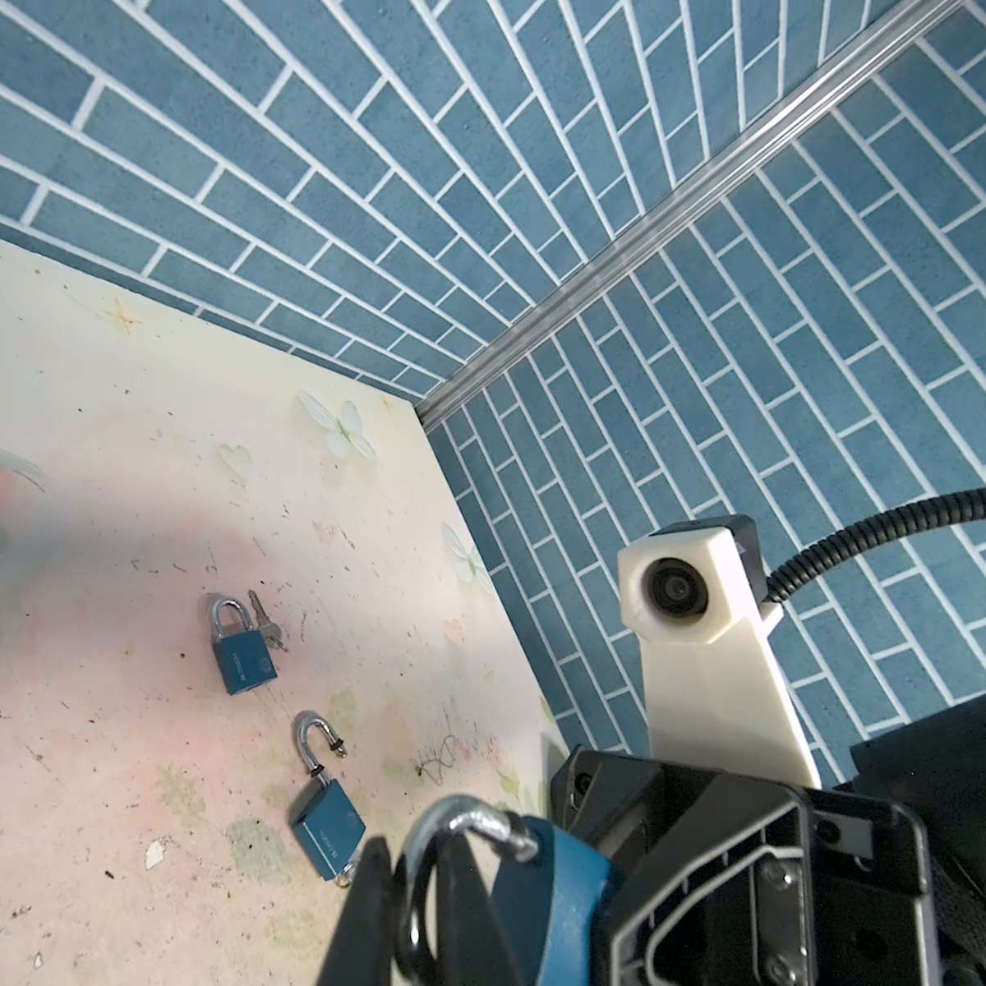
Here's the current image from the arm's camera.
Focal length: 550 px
[request] Reading the photo left to right like a line of English text, do you come to the padlock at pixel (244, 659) before or after the photo's centre?
[reply] Before.
[request] Scanning this photo from top to bottom, which of the padlock or the lock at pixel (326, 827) do you reach last?
[reply] The lock.
[request] Suppose a robot drags the lock a little to the left. Relative to the image, is that away from the centre or toward the centre?
[reply] Away from the centre.
